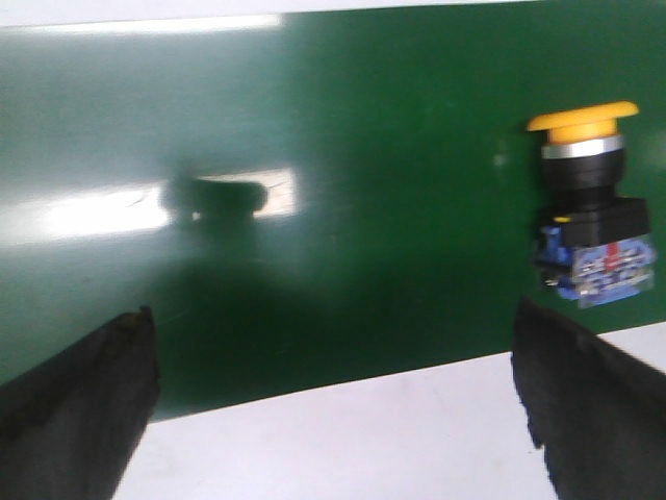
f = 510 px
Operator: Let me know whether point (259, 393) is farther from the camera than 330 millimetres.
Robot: nope
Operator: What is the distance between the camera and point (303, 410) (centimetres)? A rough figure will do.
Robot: 26
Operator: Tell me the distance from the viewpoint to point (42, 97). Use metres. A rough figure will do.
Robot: 0.19
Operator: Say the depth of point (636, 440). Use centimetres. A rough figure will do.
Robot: 7
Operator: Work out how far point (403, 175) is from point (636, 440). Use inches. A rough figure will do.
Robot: 6
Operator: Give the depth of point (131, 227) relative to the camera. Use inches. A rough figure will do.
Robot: 8
